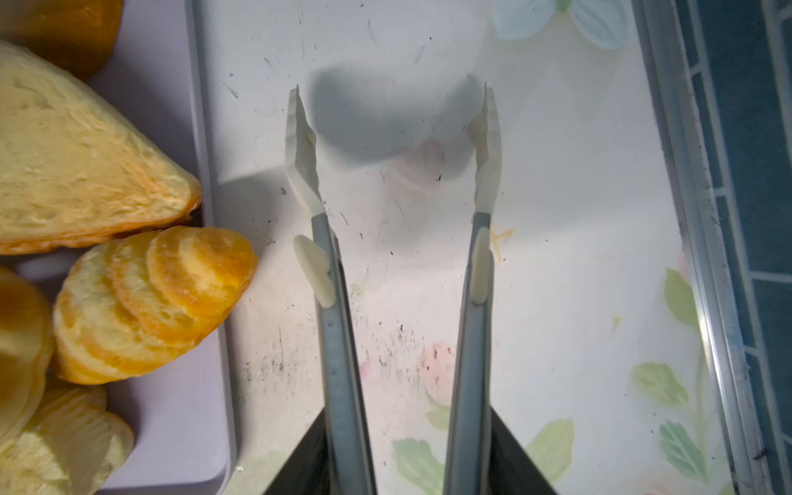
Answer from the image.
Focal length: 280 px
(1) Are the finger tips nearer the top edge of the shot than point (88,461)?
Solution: yes
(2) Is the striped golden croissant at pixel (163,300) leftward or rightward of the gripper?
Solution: left
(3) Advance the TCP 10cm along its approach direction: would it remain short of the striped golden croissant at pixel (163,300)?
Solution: no
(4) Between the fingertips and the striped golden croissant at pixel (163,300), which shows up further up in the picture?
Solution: the striped golden croissant at pixel (163,300)
